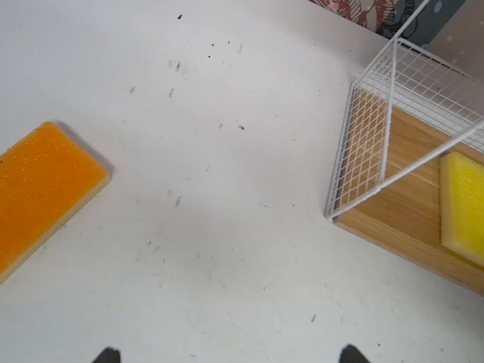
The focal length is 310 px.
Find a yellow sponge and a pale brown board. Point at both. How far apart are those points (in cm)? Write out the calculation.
Yellow sponge: at (473, 204), depth ~ 34.5 cm
Pale brown board: at (396, 219), depth ~ 33.2 cm
Offset in the image plane ~ 9.4 cm
Depth offset = 34.5 - 33.2 = 1.3 cm
Total distance = sqrt(offset in the image plane**2 + depth offset**2) = sqrt(9.4**2 + 1.3**2) = 9.5 cm
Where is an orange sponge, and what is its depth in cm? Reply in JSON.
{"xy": [1, 213], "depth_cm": 22.9}
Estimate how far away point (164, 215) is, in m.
0.282
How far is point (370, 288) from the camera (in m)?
0.308
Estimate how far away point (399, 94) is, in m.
0.440
